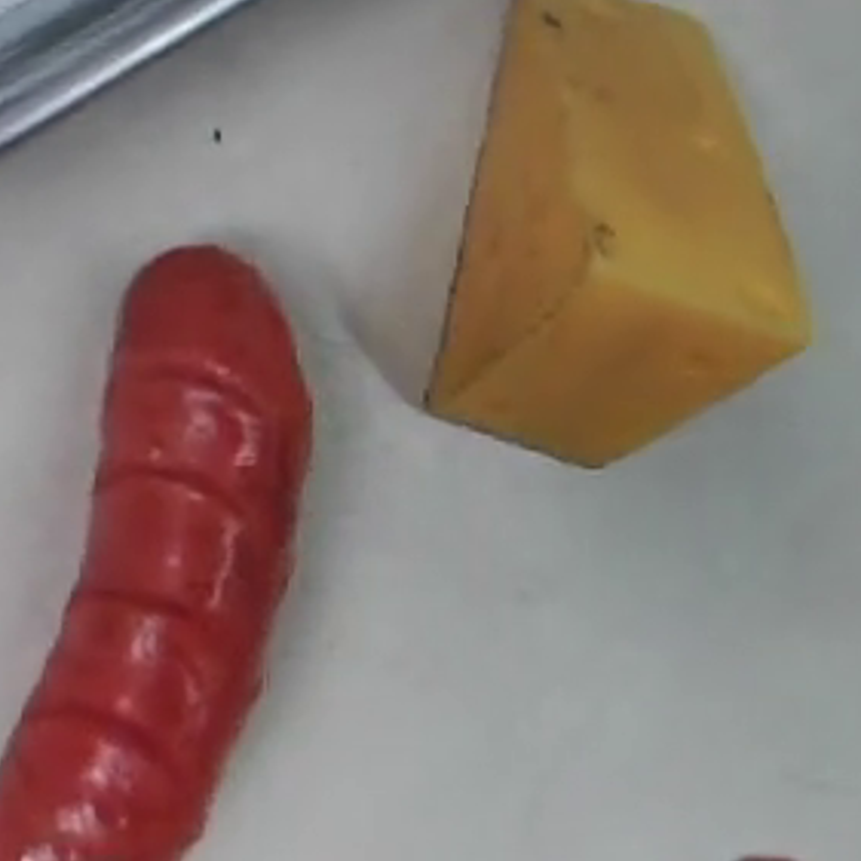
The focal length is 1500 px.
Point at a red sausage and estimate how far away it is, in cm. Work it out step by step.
Pixel: (160, 583)
Edge pixels: (79, 584), (267, 639)
Span in pixels = √((267 − 79)² + (639 − 584)²) = 196 px
Physical span ≈ 2.5 cm
Depth = focal length × physical span ÷ span in pixels = 1500 × 2.5 ÷ 196 = 19.1 cm
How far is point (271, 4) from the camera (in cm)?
21.3
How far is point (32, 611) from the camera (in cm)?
20.7
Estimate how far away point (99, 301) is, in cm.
20.7
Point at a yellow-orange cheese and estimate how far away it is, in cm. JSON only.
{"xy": [614, 219], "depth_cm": 19.0}
